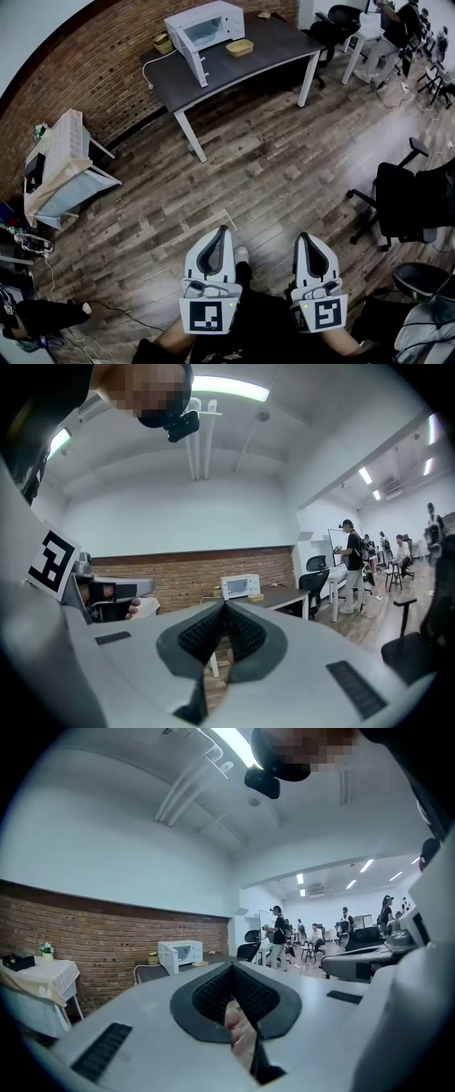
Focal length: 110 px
**Question:** Which one is less deep in the scene, pixel (310, 959) or pixel (174, 907)? Answer in a sentence.
**Answer:** Pixel (174, 907) is the nearer one.

**Question:** how far pixel (172, 925) from pixel (186, 876)
A rough figure will do. Tell me briefly.
**Answer:** Best guess: 76 cm.

**Question:** I want to know how far pixel (172, 925) is from the camera. A rough figure will do. Tell me briefly.
**Answer:** Roughly 141 cm from the viewpoint.

**Question:** what's the real distance pixel (174, 907) to pixel (310, 959)
A rough figure will do. Answer in a sentence.
**Answer:** They're about 395 cm apart.

**Question:** Which one is more in the foreground, pixel (167, 900) or pixel (148, 889)? Answer in a sentence.
**Answer:** Pixel (148, 889) is closest.

**Question:** How far is pixel (320, 846) from me, looking through this camera? A rough figure will do. Tell me briefly.
**Answer:** Roughly 135 cm from the viewpoint.

**Question:** In this photo, does pixel (186, 876) lie less than 90 cm from the point the shot was taken from? Reply YES or NO.
**Answer:** NO

